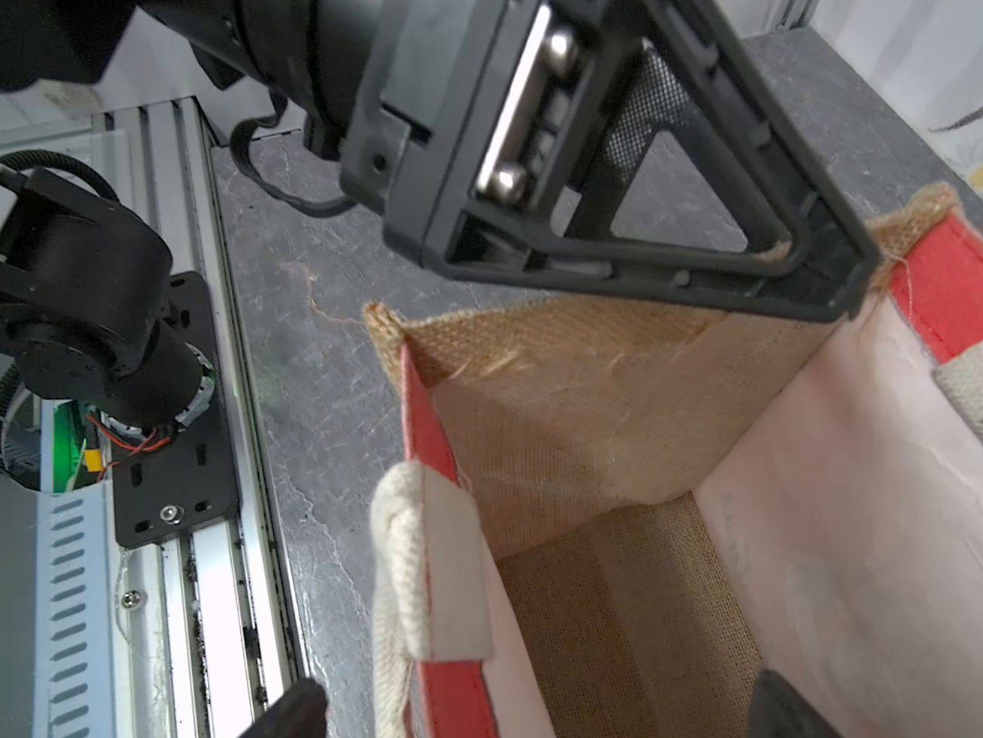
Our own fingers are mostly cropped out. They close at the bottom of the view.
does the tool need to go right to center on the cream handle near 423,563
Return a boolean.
False

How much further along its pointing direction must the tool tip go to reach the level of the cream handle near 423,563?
Close to 2.1 centimetres.

